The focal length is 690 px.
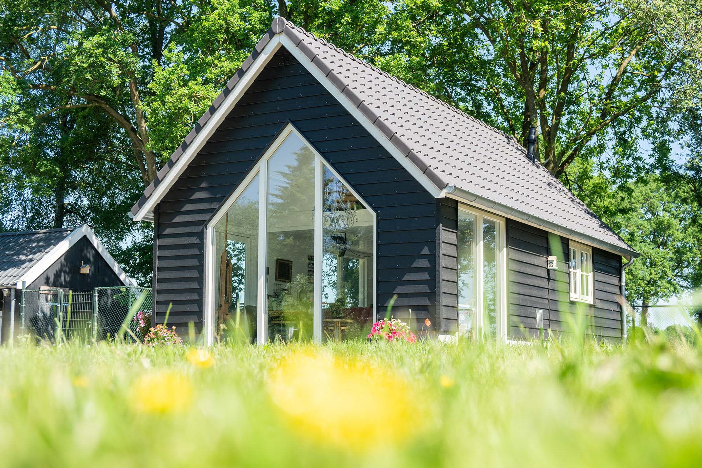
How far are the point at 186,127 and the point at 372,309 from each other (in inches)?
467

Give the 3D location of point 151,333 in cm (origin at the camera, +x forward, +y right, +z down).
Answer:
(970, -280, 140)

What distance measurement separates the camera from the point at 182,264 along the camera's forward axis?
34.6 ft

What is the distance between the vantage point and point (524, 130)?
22385 mm

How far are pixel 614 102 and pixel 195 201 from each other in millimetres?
14701

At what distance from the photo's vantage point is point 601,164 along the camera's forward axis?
2167cm

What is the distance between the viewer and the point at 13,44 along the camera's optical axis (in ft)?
72.5

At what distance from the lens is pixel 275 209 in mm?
10062

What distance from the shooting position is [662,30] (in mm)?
16195

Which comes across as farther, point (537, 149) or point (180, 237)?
point (537, 149)

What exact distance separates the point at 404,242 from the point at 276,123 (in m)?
2.78

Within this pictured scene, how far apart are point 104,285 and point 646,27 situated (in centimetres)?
1844

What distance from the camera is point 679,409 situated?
1185mm

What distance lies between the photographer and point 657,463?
2.79 feet

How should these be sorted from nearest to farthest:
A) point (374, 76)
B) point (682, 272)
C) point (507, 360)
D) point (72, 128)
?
point (507, 360), point (374, 76), point (72, 128), point (682, 272)

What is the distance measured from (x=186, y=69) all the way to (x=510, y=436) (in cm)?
1987

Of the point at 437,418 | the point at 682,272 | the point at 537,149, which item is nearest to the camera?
the point at 437,418

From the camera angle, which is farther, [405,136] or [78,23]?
[78,23]

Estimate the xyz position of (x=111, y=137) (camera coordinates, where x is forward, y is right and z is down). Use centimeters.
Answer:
(2682, -932, -377)

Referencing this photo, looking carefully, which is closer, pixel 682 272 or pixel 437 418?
pixel 437 418

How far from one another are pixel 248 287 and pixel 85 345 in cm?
670

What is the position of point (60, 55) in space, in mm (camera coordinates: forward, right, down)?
(21413, -9025, -5526)

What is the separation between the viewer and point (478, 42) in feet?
73.4
